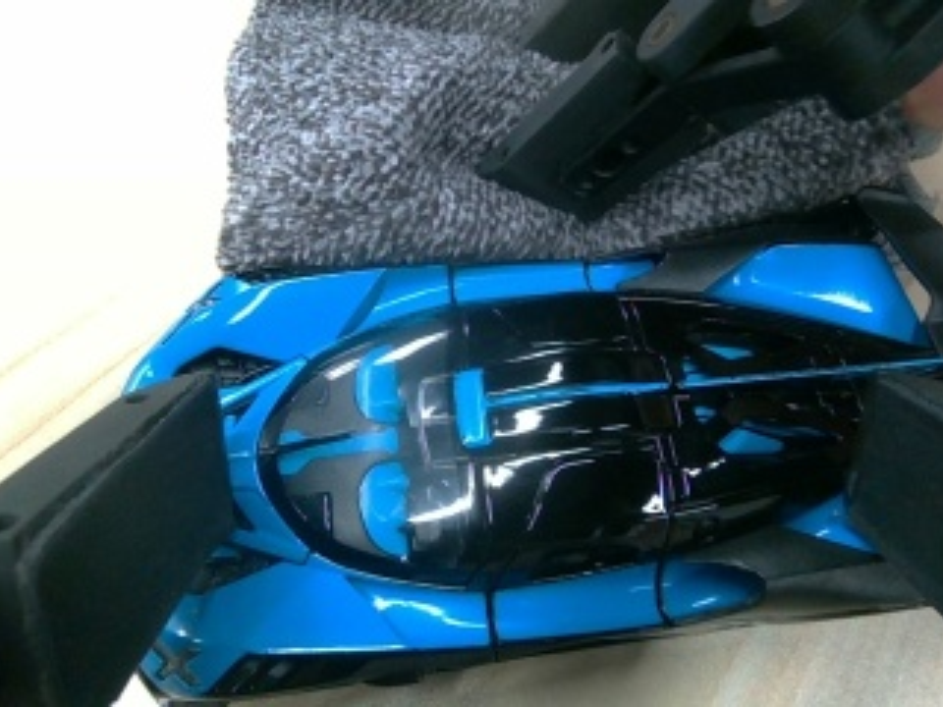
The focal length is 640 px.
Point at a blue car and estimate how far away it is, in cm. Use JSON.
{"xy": [540, 440], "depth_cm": 8.5}
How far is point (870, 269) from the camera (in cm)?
10.7
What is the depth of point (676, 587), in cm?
8.7
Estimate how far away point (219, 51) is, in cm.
16.9
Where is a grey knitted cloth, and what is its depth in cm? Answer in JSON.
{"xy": [381, 86], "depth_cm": 11.7}
